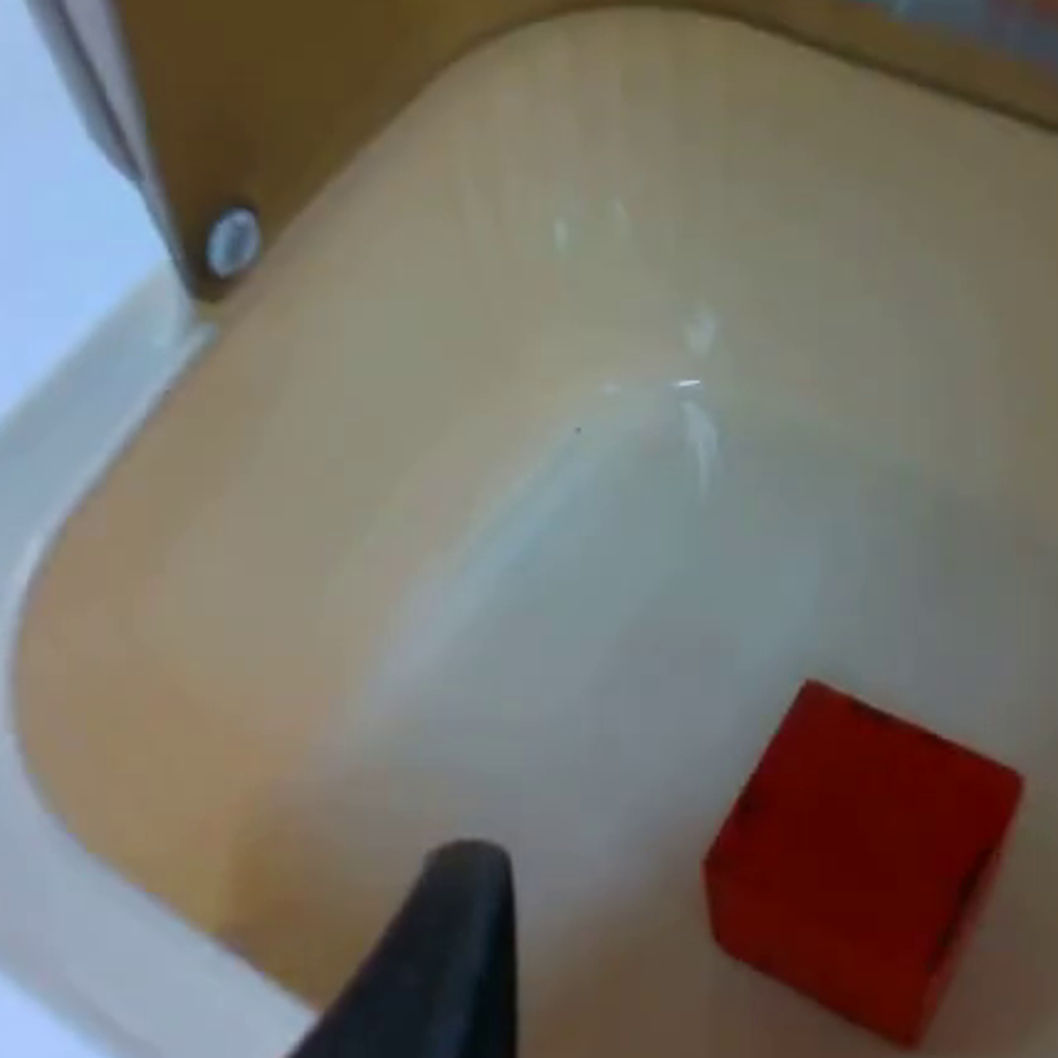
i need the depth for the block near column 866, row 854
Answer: 0.29 meters
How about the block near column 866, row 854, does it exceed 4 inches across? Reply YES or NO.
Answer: NO
